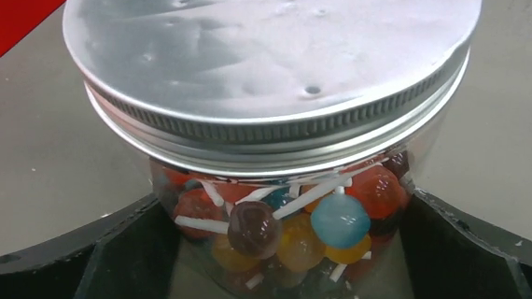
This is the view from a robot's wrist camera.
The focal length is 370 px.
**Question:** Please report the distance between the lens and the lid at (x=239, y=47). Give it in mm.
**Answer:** 66

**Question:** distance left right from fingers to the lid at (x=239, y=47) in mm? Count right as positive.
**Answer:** -9

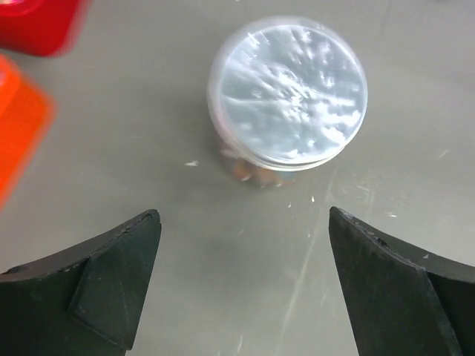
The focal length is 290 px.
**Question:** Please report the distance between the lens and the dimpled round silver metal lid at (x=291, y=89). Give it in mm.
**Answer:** 156

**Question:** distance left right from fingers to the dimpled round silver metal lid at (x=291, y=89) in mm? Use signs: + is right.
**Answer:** 25

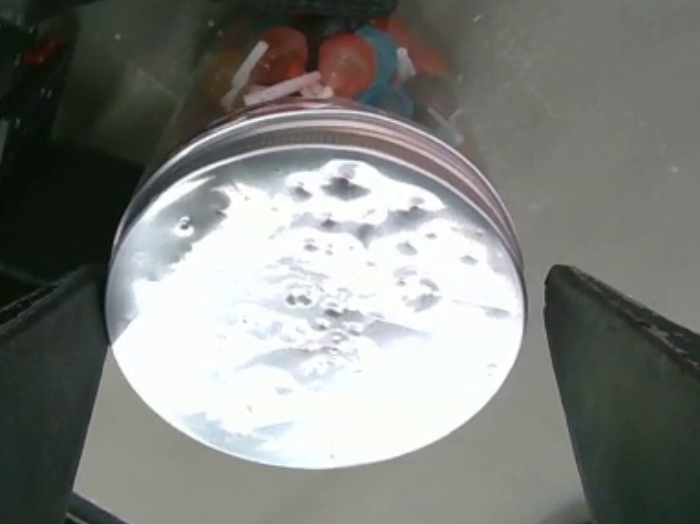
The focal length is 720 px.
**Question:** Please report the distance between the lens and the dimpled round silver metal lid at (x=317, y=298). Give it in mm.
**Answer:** 139

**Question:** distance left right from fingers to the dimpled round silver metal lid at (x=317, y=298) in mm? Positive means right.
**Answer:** -2

